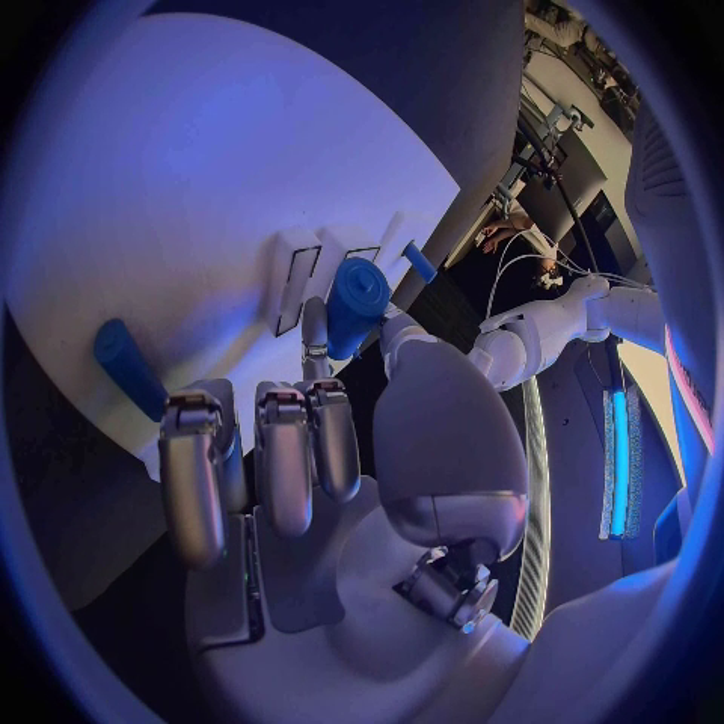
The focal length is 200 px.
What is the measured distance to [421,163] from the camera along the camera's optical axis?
122 millimetres

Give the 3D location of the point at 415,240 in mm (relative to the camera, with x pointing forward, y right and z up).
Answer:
(226, 72, 119)

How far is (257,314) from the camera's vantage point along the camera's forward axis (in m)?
0.111

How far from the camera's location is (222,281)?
0.076 m

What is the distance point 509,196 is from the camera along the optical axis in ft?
2.775

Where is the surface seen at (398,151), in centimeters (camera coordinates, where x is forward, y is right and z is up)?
(9.8, 2.6, 10.3)

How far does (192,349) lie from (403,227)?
0.611ft

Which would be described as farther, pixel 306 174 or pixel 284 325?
pixel 284 325

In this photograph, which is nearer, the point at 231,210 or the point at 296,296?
the point at 231,210

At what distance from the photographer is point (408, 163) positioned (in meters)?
0.112

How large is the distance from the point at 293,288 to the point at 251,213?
4.1cm

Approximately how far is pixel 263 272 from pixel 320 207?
3.9 cm

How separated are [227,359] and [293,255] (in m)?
0.071

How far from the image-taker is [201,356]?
0.304 feet

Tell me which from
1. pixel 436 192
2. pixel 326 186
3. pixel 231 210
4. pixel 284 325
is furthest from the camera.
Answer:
pixel 436 192

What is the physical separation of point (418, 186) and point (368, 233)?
0.060m

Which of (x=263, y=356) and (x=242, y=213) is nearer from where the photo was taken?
(x=242, y=213)

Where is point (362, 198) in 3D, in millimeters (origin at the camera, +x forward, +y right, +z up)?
(109, 4, 80)

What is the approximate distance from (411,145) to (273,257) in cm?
10.4

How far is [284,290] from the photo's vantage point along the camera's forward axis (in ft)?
0.319

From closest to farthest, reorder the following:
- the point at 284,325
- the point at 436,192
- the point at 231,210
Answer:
the point at 231,210 < the point at 284,325 < the point at 436,192

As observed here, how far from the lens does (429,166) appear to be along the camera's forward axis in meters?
0.132

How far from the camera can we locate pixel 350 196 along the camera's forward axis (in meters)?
0.101
